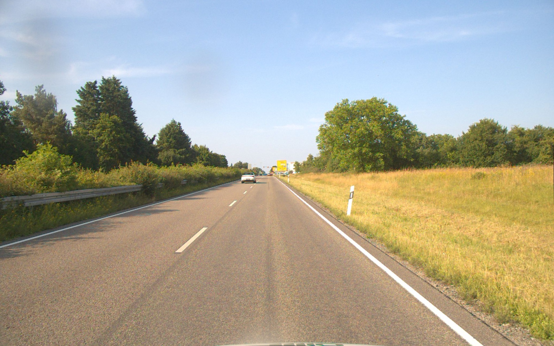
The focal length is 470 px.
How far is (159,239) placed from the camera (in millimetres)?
10379

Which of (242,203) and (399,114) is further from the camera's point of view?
(399,114)

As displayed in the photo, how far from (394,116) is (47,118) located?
41945 millimetres

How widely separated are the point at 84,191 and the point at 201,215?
4297mm

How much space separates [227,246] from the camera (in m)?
9.46

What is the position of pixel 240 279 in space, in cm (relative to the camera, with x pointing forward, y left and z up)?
(668, 59, -150)

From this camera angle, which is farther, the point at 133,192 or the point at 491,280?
the point at 133,192

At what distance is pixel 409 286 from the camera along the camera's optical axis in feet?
20.5

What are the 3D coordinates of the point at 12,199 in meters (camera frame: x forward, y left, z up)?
(11.24, 6.50, -0.67)

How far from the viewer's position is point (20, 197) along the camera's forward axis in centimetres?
1224

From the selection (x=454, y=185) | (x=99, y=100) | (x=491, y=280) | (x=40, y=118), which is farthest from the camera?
(x=99, y=100)

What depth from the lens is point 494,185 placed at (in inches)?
815

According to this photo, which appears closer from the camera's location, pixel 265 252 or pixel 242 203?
pixel 265 252

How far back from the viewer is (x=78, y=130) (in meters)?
67.9

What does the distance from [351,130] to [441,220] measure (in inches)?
1781

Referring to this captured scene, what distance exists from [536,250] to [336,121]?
50459 millimetres

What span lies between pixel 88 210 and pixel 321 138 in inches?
1904

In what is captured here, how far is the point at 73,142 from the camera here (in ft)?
202

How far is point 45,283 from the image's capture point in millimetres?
6273

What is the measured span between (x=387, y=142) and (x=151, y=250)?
54.1 meters

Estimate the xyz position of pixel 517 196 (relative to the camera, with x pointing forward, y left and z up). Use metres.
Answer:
(18.00, -9.11, -0.95)

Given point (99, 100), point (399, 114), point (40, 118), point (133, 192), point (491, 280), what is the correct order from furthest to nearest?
1. point (99, 100)
2. point (399, 114)
3. point (40, 118)
4. point (133, 192)
5. point (491, 280)

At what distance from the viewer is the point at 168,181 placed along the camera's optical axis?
29.8 meters
